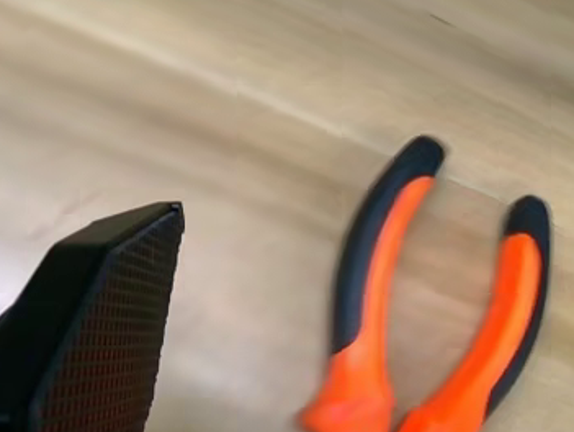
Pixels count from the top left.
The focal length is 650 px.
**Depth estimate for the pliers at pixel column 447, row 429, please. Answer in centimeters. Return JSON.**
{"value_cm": 16.2}

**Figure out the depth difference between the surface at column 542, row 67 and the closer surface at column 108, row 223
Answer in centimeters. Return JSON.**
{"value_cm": 13.3}

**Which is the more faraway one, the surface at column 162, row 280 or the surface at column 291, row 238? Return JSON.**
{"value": "surface at column 291, row 238"}

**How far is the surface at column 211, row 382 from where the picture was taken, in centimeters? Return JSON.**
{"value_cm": 16.6}

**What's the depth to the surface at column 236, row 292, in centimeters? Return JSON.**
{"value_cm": 17.5}

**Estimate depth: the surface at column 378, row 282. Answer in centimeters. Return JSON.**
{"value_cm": 17.5}

